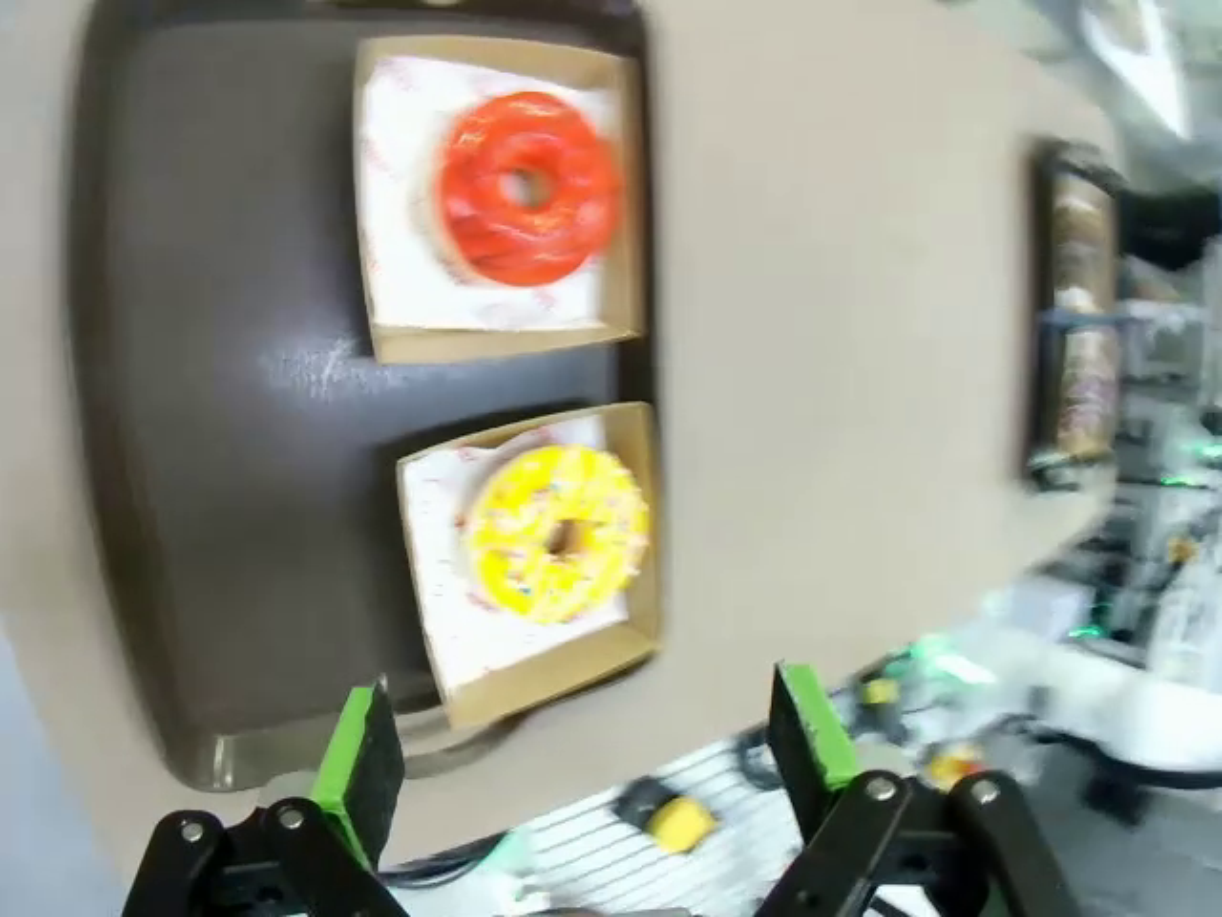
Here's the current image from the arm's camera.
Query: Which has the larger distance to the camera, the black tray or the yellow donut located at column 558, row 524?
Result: the yellow donut
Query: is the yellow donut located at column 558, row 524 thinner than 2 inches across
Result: no
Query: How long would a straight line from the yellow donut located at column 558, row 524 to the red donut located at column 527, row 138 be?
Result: 7.3 inches
